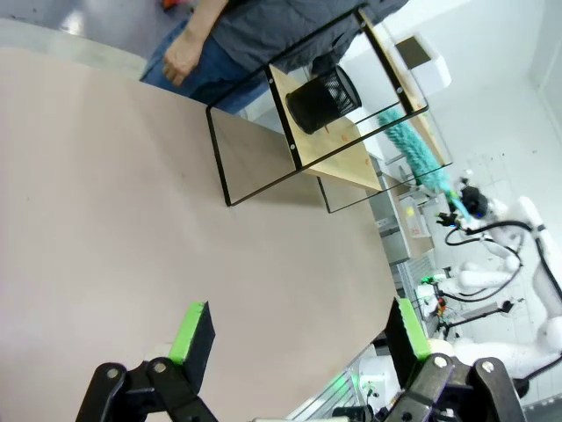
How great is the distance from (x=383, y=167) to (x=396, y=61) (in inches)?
90.58

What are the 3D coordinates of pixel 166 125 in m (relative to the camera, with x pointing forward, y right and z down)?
(0.520, -0.217, -0.183)

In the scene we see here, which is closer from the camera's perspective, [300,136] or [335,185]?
[300,136]

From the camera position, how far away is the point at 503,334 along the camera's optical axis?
2833 mm

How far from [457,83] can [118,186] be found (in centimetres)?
369.2

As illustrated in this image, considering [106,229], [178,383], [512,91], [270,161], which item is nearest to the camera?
[178,383]

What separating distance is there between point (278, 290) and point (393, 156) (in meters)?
2.388

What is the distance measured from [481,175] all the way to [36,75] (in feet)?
12.891

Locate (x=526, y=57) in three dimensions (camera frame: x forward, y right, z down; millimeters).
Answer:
(2463, 2696, -1915)

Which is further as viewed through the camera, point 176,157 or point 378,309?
point 378,309

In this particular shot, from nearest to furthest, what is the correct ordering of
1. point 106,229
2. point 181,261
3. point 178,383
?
1. point 178,383
2. point 106,229
3. point 181,261

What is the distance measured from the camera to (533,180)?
2803 mm

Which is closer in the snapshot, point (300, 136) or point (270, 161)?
point (300, 136)

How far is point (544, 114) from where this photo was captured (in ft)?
8.853

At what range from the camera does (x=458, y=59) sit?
8.390 feet

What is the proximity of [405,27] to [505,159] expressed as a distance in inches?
77.81

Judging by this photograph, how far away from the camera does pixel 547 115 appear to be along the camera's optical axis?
267.8 centimetres

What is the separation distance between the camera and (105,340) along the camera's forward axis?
1.017 ft

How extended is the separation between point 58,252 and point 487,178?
3905 millimetres

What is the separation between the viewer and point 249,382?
0.462 meters

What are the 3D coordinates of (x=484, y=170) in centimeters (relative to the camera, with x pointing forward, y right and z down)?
(318.0, 230.2, -67.1)

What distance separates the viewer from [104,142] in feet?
1.308

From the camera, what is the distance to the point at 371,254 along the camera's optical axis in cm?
113.8
